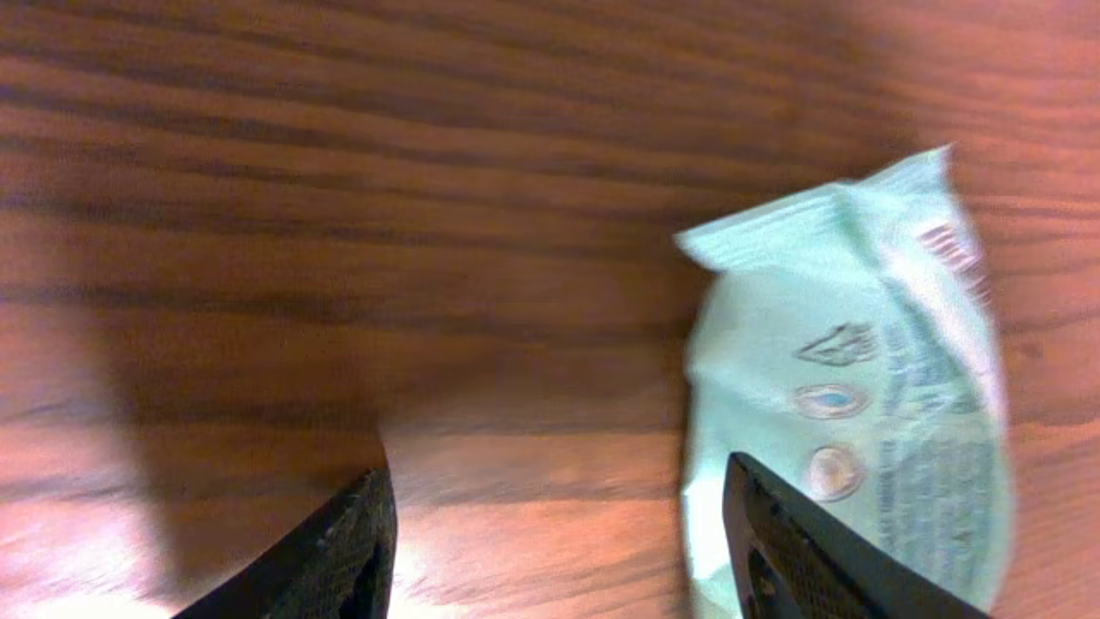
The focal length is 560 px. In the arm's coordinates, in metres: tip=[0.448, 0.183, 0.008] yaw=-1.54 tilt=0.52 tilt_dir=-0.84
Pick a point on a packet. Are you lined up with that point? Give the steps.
Packet: at (846, 360)
Spot straight below the gripper: (512, 477)
Error right in the picture ≈ 0.072 m
Error up in the picture ≈ 0.021 m
Picture right, in the arm's axes = (cos(yaw), sin(yaw)) = (cos(-1.54), sin(-1.54)) = (0.031, -1.000)
Picture up, in the arm's axes = (-sin(yaw), cos(yaw)) = (1.000, 0.031)
Move = error right × picture right + error up × picture up = 0.072 × (0.031, -1.000) + 0.021 × (1.000, 0.031) = (0.023, -0.071) m
Goal = tip + move = (0.448, 0.183) + (0.023, -0.071) = (0.471, 0.112) m
Distance to move = √(0.023² + (-0.071)²) = 0.075 m
Lined up (within 0.02 m)? 0.075 ≥ 0.02, so no
